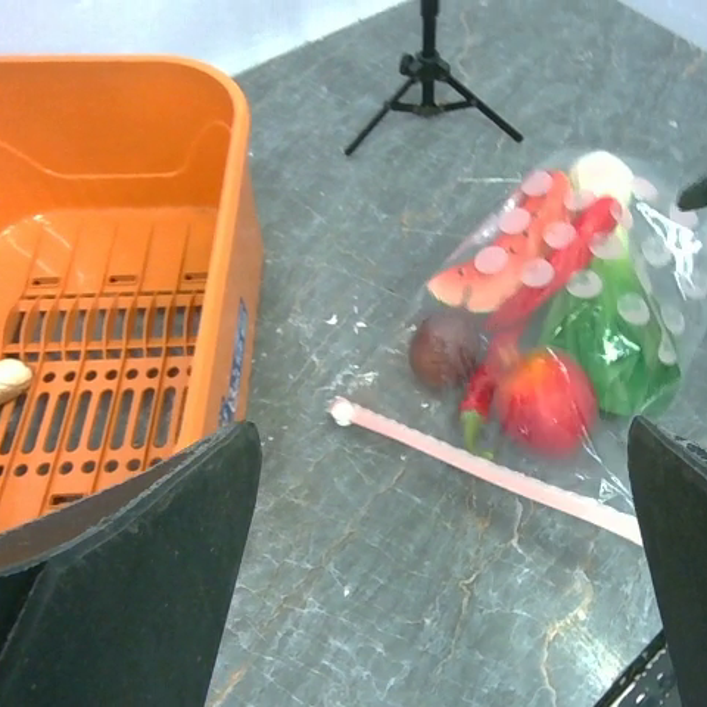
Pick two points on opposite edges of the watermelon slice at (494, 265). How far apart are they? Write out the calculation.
True size ≈ 12.1 cm
Edge pixels: (449, 306), (564, 204)
Size in the image = √((564 - 449)² + (306 - 204)²) = 154 px
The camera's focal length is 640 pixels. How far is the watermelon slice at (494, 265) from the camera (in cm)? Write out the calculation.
Distance from the camera = focal length · true size / size in the image = 640 · 12.1 / 154 = 50.3 cm
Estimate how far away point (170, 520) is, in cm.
10.0
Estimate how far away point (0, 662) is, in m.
0.063
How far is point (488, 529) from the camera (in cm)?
46.1
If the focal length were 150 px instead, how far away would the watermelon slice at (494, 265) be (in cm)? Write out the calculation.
Distance from the camera = focal length · true size / size in the image = 150 · 12.1 / 154 = 11.8 cm
